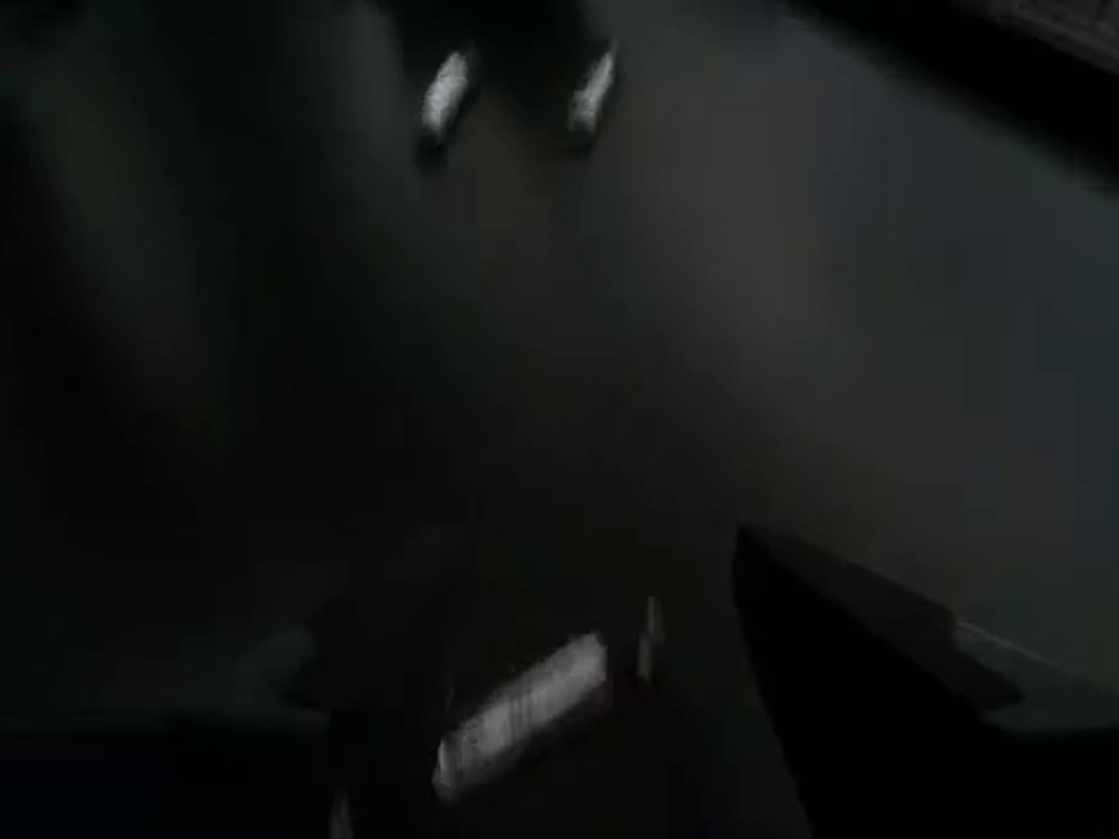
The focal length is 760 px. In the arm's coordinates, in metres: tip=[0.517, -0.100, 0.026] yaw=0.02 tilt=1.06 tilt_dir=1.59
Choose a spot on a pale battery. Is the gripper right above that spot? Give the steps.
Pale battery: pixel (521, 709)
Where the gripper would land: (582, 638)
Gap right in the picture ~ -0.010 m
Gap up in the picture ~ -0.012 m
Picture right, in the arm's axes = (cos(yaw), sin(yaw)) = (cos(0.02), sin(0.02)) = (1.000, 0.020)
Picture up, in the arm's axes = (-sin(yaw), cos(yaw)) = (-0.020, 1.000)
Move = gap right * picture right + gap up * picture up = -0.010 * (1.000, 0.020) + (-0.012) * (-0.020, 1.000) = (-0.010, -0.012) m
New position = tip + move = (0.517, -0.100) + (-0.010, -0.012) = (0.507, -0.112) m
Distance to move = sqrt((-0.010)**2 + (-0.012)**2) = 0.016 m
Lined up (within 0.02 m)? 0.016 < 0.02, so yes
